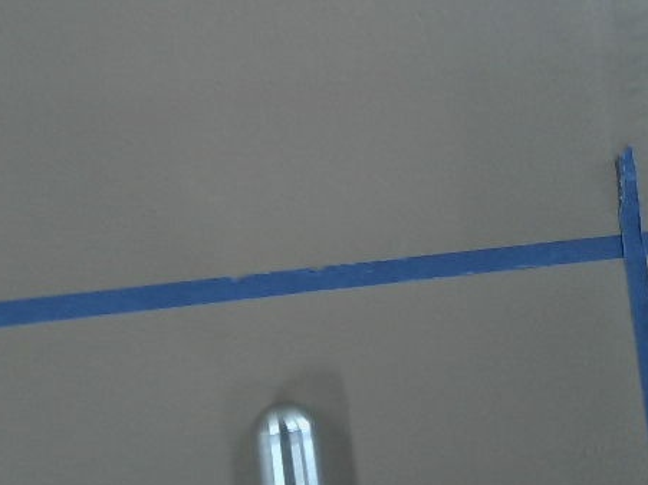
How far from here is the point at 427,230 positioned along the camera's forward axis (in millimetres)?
274

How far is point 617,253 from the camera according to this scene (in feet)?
0.910

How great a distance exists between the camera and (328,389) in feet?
0.891

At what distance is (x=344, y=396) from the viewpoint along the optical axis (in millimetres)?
272

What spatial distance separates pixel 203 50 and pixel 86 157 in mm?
63

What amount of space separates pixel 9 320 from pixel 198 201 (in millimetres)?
86

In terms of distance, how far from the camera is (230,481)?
0.269m

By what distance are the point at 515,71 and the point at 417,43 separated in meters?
0.043

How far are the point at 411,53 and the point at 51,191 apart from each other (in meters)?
0.157

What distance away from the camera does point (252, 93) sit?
0.893 ft

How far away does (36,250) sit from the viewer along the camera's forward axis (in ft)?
0.881

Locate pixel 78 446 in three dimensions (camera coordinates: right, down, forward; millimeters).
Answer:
(-95, 79, 268)

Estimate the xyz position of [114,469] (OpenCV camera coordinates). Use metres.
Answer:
(-0.082, 0.089, 0.268)

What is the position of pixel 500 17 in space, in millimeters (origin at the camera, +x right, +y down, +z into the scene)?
(75, -96, 276)

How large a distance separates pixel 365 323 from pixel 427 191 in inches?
2.36

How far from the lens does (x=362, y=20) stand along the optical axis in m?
0.274

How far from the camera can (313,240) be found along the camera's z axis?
10.72 inches

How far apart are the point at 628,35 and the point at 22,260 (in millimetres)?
268
